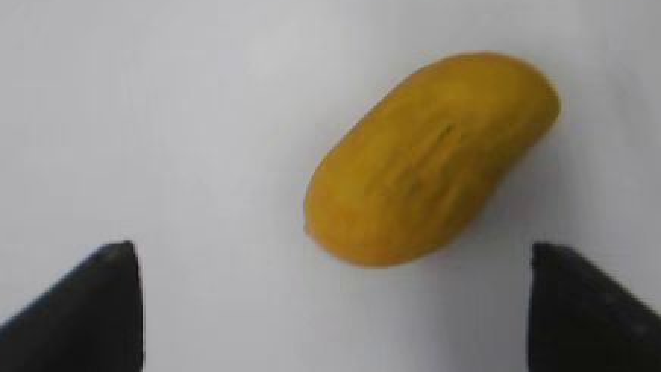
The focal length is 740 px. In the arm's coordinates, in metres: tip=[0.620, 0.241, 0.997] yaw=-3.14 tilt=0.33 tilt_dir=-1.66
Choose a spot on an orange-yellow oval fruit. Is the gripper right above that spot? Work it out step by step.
Orange-yellow oval fruit: pixel (432, 157)
Spot straight below the gripper: (310, 156)
Offset right in the picture ≈ 0.046 m
Offset up in the picture ≈ 0.007 m
Picture right, in the arm's axes = (cos(yaw), sin(yaw)) = (cos(-3.14), sin(-3.14)) = (-1.000, -0.002)
Picture up, in the arm's axes = (-sin(yaw), cos(yaw)) = (0.002, -1.000)
Move = offset right × picture right + offset up × picture up = 0.046 × (-1.000, -0.002) + 0.007 × (0.002, -1.000) = (-0.046, -0.007) m
Target = tip + move = (0.620, 0.241) + (-0.046, -0.007) = (0.574, 0.234) m
Distance to move = √((-0.046)² + (-0.007)²) = 0.047 m
Lined up (within 0.02 m)? 0.047 ≥ 0.02, so no
